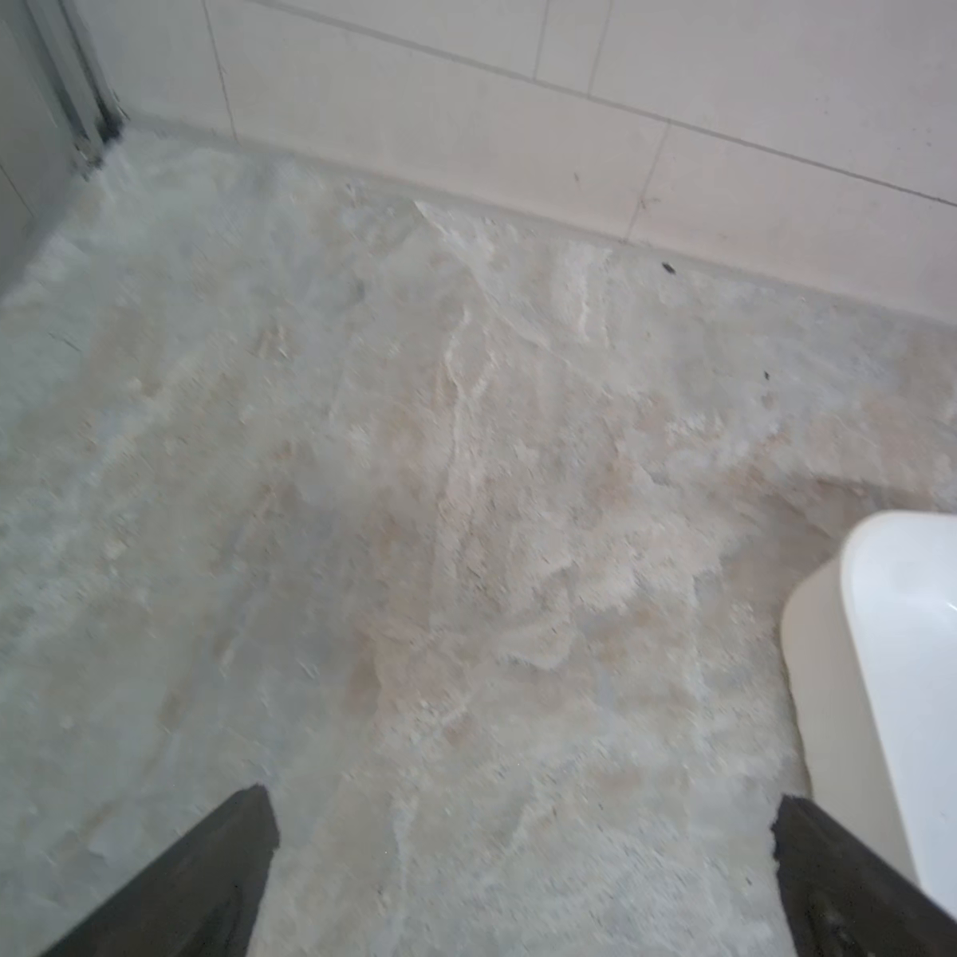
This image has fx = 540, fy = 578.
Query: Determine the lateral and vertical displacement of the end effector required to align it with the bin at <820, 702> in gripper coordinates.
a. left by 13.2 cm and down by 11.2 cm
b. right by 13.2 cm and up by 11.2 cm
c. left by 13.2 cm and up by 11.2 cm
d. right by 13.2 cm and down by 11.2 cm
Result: d.
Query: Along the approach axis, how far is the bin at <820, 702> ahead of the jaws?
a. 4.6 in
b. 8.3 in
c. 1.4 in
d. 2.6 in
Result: a.
